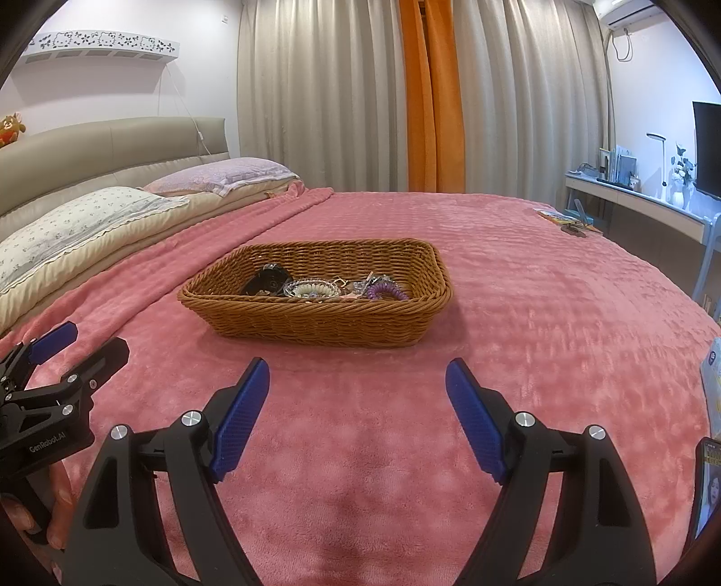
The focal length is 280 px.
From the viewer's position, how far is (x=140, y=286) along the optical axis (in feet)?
1.313

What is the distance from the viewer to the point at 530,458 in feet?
0.179

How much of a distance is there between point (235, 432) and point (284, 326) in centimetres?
18.5

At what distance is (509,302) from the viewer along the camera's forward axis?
0.318 m

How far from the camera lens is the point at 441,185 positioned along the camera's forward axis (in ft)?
6.012

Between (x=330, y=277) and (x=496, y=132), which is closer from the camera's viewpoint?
(x=330, y=277)

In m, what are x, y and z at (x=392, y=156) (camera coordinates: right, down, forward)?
(0.234, -0.972, 1.799)

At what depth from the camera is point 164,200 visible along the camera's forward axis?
0.618 metres

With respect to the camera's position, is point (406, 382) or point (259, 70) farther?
point (259, 70)

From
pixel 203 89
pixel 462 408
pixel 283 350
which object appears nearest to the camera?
pixel 462 408

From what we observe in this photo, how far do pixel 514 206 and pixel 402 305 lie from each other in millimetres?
1061

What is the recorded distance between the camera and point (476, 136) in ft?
5.341

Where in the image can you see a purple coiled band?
[387, 288]

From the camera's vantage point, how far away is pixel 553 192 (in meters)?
1.634

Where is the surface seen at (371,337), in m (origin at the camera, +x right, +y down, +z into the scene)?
(0.010, 0.041, 0.253)

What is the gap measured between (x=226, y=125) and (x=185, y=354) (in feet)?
7.161

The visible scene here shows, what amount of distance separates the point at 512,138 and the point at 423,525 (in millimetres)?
2178

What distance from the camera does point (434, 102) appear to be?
1.573 meters

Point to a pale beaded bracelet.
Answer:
(311, 288)
